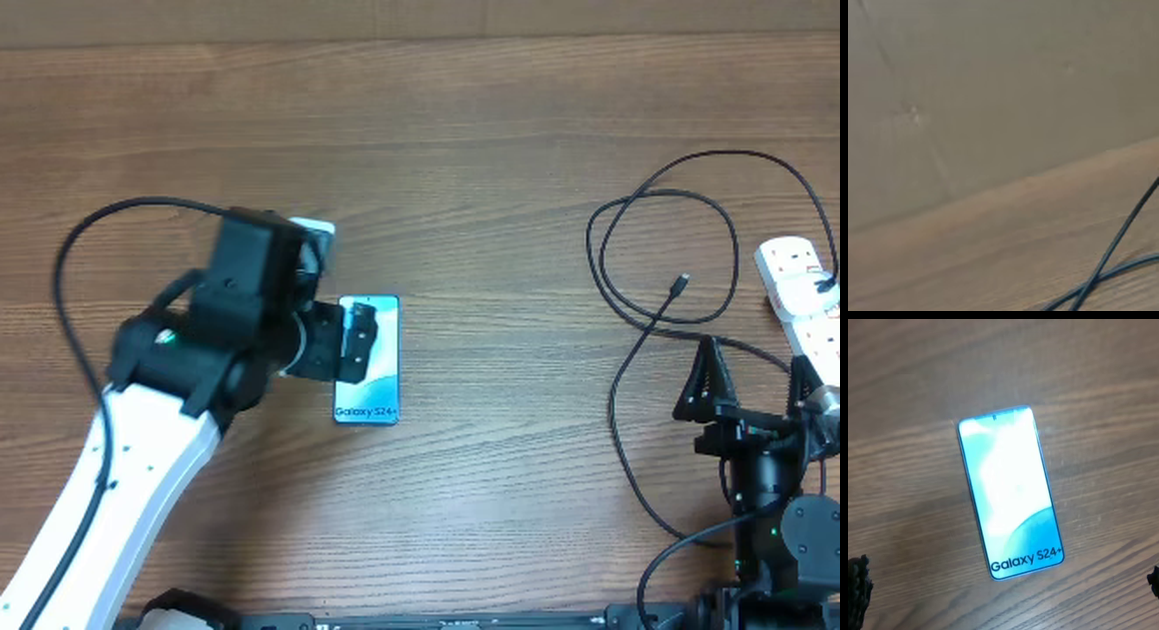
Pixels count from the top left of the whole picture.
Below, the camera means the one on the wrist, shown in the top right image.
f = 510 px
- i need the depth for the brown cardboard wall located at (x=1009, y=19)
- 58.6 centimetres
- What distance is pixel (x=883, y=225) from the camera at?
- 68.4 centimetres
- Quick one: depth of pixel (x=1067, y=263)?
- 44.7 centimetres
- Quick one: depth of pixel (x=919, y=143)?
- 65.5 centimetres
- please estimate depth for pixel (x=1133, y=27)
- 57.2 centimetres
